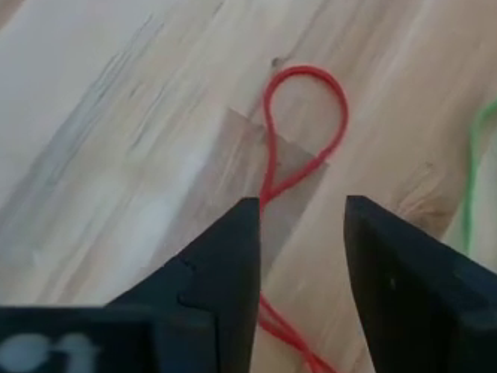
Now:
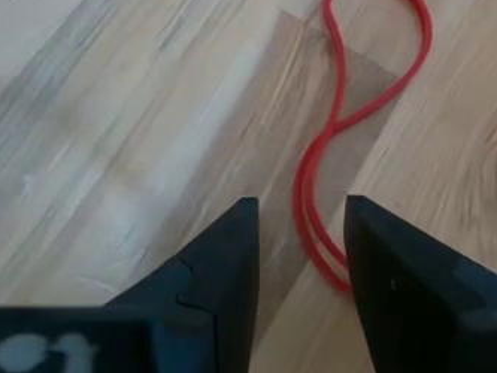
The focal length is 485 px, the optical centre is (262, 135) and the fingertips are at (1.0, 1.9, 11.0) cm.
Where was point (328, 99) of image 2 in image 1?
[262, 177]
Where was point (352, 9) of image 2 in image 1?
[287, 103]
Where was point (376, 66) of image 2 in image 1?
[305, 152]
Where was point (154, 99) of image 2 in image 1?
[128, 187]
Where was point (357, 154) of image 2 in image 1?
[287, 226]
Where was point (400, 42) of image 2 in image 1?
[324, 129]
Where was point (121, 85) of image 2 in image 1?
[104, 177]
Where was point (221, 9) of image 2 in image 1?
[181, 110]
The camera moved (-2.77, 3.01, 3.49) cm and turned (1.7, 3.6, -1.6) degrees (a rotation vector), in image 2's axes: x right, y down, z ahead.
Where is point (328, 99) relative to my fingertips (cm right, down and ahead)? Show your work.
Same point in image 1: (262, 177)
Lens distortion: small
Without the rotation = (262, 177) rotated by (-1.7, -3.6, 1.6) degrees = (230, 191)
Shift in x = 230 - 328 = -98 px
Pixels from centre = 230 - 262 = -32 px
Depth = (focal length * move right - pixels from centre * move ahead) / shift = (485 * (-2.77) - (-32) * 3.49) / (-98) = (-1343.45 - (-111.68)) / (-98) = -1231.77 / (-98) = 12.6 cm
Right of the camera = (x - centre x) * depth / focal length = (328 - 262) * 12.6 / 485 = 1.7 cm
Down from the camera = (y - centre y) * depth / focal length = (99 - 135) * 12.6 / 485 = -0.9 cm
From the fingertips = (right, down, depth) - fingertips = (1.7, -0.9, 12.6) - (1.0, 1.9, 11.0) = (0.7, -2.8, 1.6) cm
Between the fingers? no
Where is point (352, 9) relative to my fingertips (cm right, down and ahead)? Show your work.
Same point in image 1: (287, 103)
Lens distortion: small
Without the rotation = (287, 103) rotated by (-1.7, -3.6, 1.6) degrees = (257, 118)
Shift in y = 118 - 9 = 109 px
Pixels from centre = 118 - 135 = -17 px
Depth = (focal length * move down - pixels from centre * move ahead) / shift = (485 * 3.01 - (-17) * 3.49) / 109 = (1459.85 - (-59.33)) / 109 = 1519.18 / 109 = 13.9 cm
Right of the camera = (x - centre x) * depth / focal length = (352 - 262) * 13.9 / 485 = 2.6 cm
Down from the camera = (y - centre y) * depth / focal length = (9 - 135) * 13.9 / 485 = -3.6 cm
From the fingertips = (right, down, depth) - fingertips = (2.6, -3.6, 13.9) - (1.0, 1.9, 11.0) = (1.6, -5.5, 2.9) cm
Between the fingers? no
